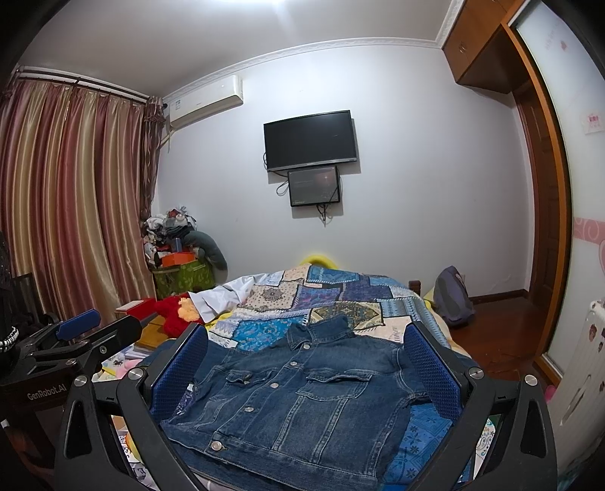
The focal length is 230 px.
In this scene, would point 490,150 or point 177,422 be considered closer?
point 177,422

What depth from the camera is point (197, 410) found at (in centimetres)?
36.6

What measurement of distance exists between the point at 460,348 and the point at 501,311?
1668mm

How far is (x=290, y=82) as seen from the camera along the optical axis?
1.709 m

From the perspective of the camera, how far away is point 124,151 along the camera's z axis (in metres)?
1.602

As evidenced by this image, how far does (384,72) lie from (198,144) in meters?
1.941

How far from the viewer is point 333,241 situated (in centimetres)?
193.6

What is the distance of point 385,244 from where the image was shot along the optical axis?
72.63 inches

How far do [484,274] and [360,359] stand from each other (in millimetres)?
1922

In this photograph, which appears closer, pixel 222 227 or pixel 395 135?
pixel 395 135

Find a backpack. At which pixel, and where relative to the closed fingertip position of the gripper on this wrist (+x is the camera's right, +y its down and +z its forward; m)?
[452, 298], offset (1.145, 0.307, 1.401)

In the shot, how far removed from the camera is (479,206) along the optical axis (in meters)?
1.585

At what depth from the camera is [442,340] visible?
53.4cm

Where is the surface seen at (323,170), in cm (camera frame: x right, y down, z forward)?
(13.9, -67.3, 176.2)

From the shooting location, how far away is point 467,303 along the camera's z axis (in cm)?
146.9

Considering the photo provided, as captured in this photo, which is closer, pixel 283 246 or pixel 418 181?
pixel 418 181

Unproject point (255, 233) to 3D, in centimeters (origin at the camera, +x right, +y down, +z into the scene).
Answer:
(-45.0, -19.7, 206.3)

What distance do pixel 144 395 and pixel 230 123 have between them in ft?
7.774
